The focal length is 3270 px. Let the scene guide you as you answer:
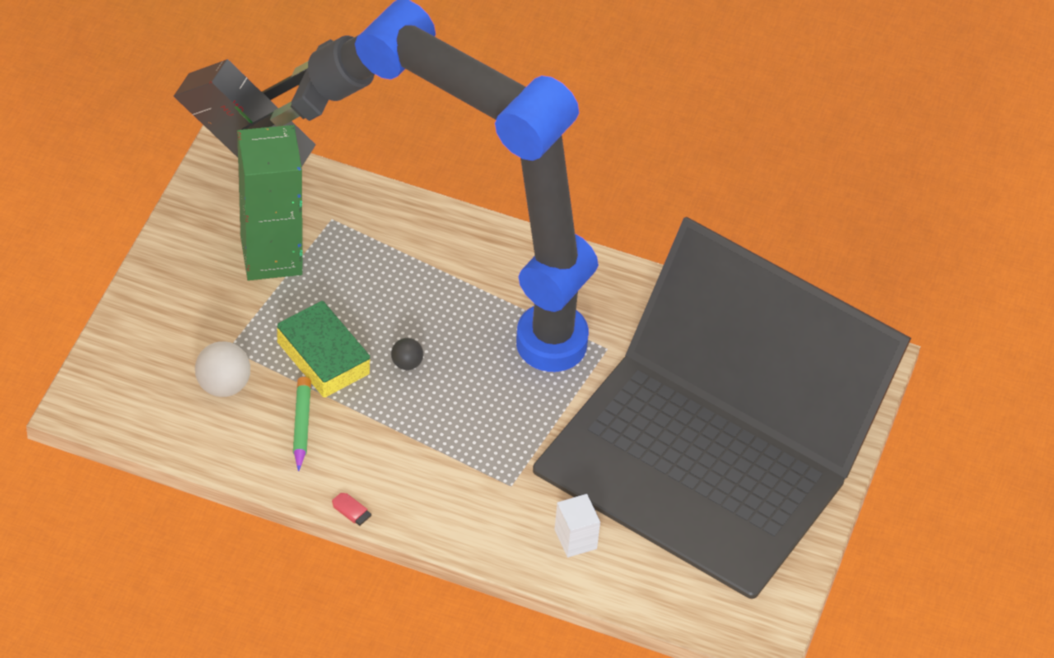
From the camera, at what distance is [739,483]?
388.3 centimetres

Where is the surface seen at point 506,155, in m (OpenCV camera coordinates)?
(-0.032, -0.273, 5.116)

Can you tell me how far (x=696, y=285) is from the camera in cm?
393.4

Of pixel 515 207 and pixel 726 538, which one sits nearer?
pixel 726 538

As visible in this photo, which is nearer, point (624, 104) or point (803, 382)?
point (803, 382)

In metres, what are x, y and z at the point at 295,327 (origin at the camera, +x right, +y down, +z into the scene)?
(-0.281, -0.002, 3.962)

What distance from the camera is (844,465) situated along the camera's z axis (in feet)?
12.773

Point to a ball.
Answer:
(407, 354)

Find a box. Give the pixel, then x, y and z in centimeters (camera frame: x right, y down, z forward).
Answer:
(270, 201), at (-30.9, -15.3, 393.6)

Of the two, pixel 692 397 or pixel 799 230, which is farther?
pixel 799 230

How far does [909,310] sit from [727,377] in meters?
1.085

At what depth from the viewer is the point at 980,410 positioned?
4855 mm

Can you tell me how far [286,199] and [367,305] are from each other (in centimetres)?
18.5

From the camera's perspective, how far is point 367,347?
399.4 centimetres

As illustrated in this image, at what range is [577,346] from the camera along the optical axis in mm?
3968

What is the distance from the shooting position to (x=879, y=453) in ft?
12.915

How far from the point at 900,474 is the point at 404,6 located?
4.160ft

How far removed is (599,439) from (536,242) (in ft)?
0.842

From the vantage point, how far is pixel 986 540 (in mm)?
4709
